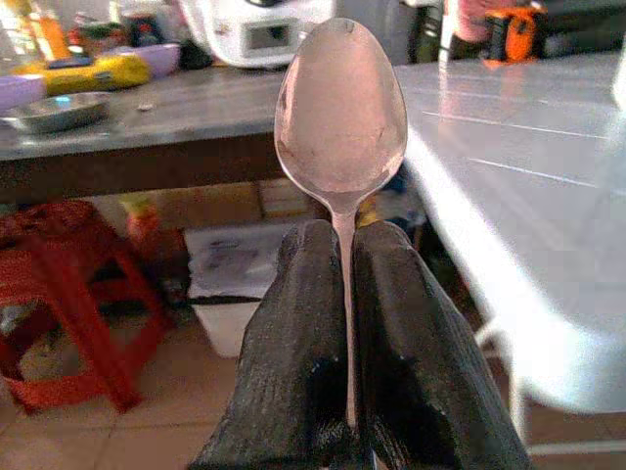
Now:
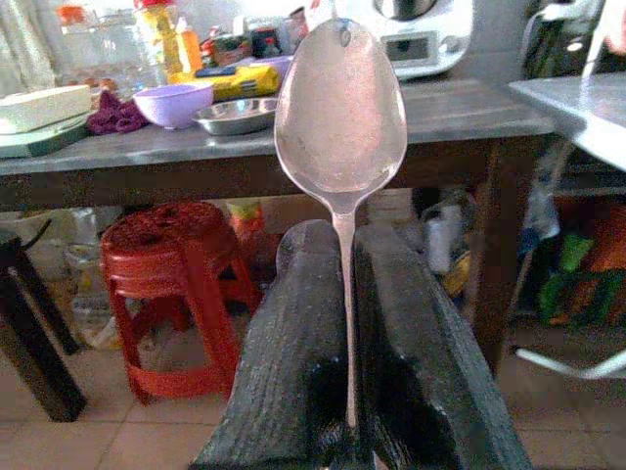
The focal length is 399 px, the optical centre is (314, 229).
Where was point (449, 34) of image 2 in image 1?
[308, 21]
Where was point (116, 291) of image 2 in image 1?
out of view
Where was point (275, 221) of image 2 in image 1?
[168, 217]
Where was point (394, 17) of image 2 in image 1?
[257, 3]
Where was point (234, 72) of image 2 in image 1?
[90, 63]
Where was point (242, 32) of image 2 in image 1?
[116, 19]
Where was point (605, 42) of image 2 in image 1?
[454, 27]
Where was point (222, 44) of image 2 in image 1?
[89, 32]
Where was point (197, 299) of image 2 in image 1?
[63, 302]
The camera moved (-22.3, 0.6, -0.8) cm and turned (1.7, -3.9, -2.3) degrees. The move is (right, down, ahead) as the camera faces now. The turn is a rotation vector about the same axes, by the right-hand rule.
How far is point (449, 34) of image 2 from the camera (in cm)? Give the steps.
Same point in image 1: (308, 21)
Lens distortion: small
Without the rotation = (308, 21) rotated by (-1.7, 3.9, 2.3) degrees = (343, 36)
Parallax in x = 343 - 449 = -106 px
Pixels from centre = 343 - 314 = 29 px
Depth = (focal length * move right - pixels from centre * move ahead) / parallax = (399 * (-22.3) - 29 * (-0.8)) / (-106) = (-8897.7 - (-23.2)) / (-106) = -8874.5 / (-106) = 83.7 cm
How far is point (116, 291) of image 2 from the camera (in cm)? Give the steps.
Same point in image 1: out of view, so can't triangulate
Estimated depth: about 88.7 cm
